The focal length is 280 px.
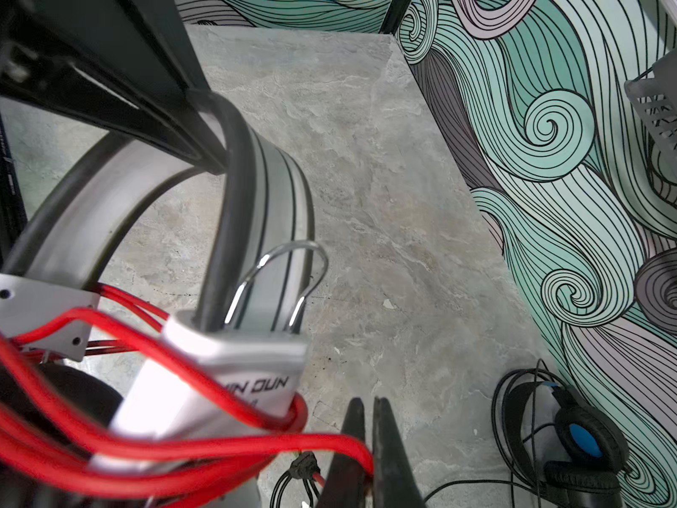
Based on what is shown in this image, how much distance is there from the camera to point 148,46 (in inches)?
4.08

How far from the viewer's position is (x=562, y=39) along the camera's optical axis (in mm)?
428

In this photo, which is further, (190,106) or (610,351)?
(610,351)

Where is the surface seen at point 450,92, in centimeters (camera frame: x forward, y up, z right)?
(63.3, 35.0, 26.3)

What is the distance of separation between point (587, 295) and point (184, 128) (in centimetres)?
66.1

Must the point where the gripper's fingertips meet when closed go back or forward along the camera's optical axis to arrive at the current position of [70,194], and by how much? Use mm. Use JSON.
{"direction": "forward", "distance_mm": 37}

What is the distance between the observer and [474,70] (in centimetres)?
57.0

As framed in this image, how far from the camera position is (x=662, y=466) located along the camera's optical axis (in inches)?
17.81

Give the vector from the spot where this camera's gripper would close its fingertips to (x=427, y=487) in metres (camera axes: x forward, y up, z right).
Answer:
(0.323, -0.275, 0.125)

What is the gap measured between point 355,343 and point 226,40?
556 mm

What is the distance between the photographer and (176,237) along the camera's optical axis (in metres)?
0.420

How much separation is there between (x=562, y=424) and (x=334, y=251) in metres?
0.512

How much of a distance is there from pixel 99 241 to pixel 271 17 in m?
0.661

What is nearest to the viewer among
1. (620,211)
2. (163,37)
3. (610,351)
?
(163,37)

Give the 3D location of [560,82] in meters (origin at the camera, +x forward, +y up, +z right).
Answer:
(0.445, 0.274, 0.379)

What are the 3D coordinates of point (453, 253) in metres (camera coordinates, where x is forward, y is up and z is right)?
(0.560, 0.001, 0.237)

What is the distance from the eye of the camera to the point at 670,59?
0.792ft

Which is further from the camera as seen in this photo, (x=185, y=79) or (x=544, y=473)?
(x=544, y=473)

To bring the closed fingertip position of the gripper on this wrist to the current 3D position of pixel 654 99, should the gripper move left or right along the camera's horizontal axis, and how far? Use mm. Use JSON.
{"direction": "right", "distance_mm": 320}

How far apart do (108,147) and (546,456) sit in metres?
0.712

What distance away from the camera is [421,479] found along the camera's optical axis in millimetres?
418

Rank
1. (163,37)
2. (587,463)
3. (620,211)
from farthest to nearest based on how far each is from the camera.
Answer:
(587,463)
(620,211)
(163,37)

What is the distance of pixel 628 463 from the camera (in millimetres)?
502

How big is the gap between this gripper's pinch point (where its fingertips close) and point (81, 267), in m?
0.135

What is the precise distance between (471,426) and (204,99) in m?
0.554

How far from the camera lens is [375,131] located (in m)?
0.591
